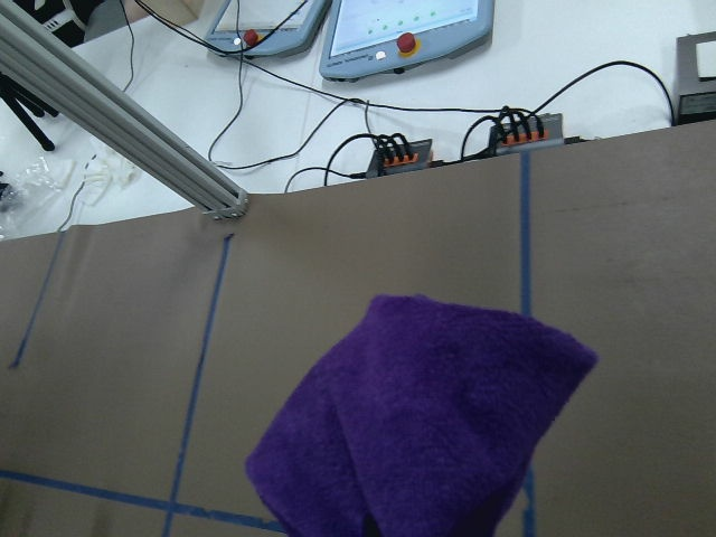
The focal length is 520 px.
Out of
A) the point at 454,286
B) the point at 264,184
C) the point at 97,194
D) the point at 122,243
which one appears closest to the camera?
the point at 454,286

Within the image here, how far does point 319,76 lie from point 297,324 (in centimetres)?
52.6

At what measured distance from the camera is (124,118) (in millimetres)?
551

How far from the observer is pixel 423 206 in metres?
0.595

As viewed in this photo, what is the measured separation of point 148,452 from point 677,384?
0.580 meters

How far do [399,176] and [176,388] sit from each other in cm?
39.0

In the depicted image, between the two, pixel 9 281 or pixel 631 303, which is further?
pixel 9 281

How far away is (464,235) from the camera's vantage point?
55.7 cm

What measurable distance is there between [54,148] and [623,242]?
52.06 inches

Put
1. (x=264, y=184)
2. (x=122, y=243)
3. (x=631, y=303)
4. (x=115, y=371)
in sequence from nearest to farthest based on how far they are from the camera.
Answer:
(x=631, y=303), (x=115, y=371), (x=122, y=243), (x=264, y=184)

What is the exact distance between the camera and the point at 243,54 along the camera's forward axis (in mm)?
1044

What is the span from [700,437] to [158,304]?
2.137 feet

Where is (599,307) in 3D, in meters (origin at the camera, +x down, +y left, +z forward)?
(0.036, -0.216, 0.467)

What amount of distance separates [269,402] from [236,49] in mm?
765

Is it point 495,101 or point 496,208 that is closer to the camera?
point 496,208

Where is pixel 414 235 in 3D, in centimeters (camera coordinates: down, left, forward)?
(-3.5, -6.2, 58.6)

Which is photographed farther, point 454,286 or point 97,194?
point 97,194

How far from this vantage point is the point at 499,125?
0.631 m

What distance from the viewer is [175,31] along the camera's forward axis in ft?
4.097

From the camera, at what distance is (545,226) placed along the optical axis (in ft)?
1.704

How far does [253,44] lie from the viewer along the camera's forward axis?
1.019 m

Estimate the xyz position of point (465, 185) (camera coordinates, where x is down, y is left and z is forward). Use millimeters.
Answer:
(-92, -119, 581)

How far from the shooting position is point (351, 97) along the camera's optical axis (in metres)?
0.874
